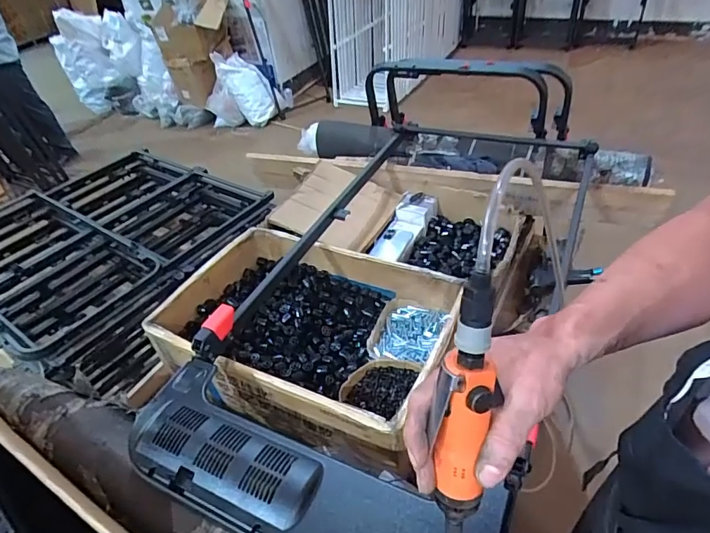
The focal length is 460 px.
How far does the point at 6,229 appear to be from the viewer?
2.183 m

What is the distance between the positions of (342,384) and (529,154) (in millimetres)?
733

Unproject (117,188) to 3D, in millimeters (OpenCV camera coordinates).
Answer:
(-1306, -426, 2551)

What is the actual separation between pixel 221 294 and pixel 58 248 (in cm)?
155.4

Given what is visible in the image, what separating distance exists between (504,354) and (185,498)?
16.79 inches

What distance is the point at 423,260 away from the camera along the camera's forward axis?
3.566 feet

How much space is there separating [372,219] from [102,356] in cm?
110.3

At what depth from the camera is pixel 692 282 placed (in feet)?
1.339

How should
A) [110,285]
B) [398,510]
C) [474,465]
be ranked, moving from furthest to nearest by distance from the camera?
[110,285]
[398,510]
[474,465]

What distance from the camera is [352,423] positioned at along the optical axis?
67.6 cm

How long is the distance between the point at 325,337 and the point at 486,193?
0.521 meters

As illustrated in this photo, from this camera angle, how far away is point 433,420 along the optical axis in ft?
1.168

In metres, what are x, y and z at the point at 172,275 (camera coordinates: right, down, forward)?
(-0.669, 0.035, 1.706)

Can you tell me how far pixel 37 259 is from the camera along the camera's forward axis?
2.013m

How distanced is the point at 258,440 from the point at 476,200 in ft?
2.620

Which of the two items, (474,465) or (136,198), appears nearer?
(474,465)

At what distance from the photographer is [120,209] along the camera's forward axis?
8.401ft

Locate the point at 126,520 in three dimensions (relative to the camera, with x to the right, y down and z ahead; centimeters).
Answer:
(-29.5, 32.9, 60.1)

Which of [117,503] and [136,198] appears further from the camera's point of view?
[136,198]

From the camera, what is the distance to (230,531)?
1.758ft

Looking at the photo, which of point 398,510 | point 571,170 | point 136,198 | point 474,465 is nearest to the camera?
point 474,465

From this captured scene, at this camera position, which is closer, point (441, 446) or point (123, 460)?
point (441, 446)

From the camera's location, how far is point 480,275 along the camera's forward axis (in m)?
0.307
